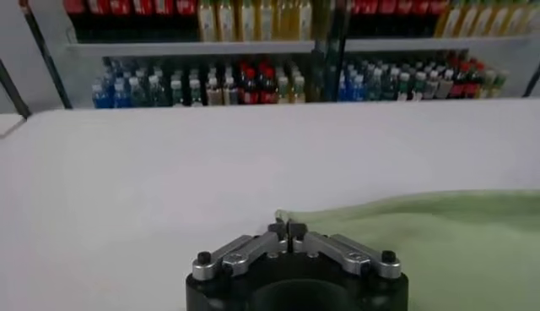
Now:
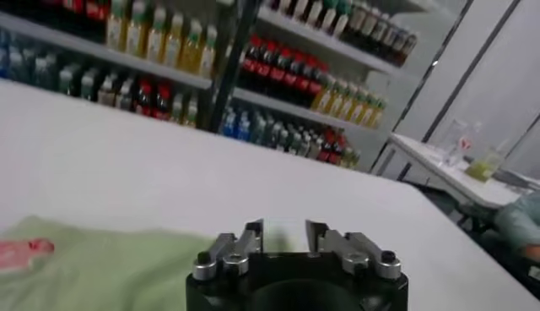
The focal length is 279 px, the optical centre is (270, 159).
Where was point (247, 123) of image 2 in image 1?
[360, 78]
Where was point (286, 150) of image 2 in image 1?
[409, 96]
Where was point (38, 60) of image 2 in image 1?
[150, 77]
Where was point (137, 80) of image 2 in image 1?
[236, 66]
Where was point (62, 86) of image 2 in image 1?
[174, 97]
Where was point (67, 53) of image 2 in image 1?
[166, 63]
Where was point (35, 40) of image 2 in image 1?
[137, 58]
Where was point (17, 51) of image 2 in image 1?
[131, 76]
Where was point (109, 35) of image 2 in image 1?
[203, 27]
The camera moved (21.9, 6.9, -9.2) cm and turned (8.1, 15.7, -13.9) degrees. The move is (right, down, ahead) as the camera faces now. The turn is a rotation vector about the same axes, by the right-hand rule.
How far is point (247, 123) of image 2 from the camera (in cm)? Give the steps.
Match in image 1: (360, 78)
Lens distortion: small
With the camera's turn undone = (360, 78) rotated by (-8.1, -15.7, 13.9) degrees = (291, 135)
Shift in x = 291 - 247 = 44 px
Pixels from centre = 291 - 270 = 21 px
Depth = (focal length · move right - pixels from centre · move ahead) / shift = (279 · 21.9 - 21 · (-9.2)) / 44 = (6110.1 - (-193.2)) / 44 = 6303.3 / 44 = 143.3 cm
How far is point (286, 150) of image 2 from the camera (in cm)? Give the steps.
Match in image 1: (409, 96)
Lens distortion: small
With the camera's turn undone = (409, 96) rotated by (-8.1, -15.7, 13.9) degrees = (328, 163)
Shift in x = 328 - 286 = 42 px
Pixels from centre = 328 - 270 = 58 px
Depth = (focal length · move right - pixels from centre · move ahead) / shift = (279 · 21.9 - 58 · (-9.2)) / 42 = (6110.1 - (-533.6)) / 42 = 6643.7 / 42 = 158.2 cm
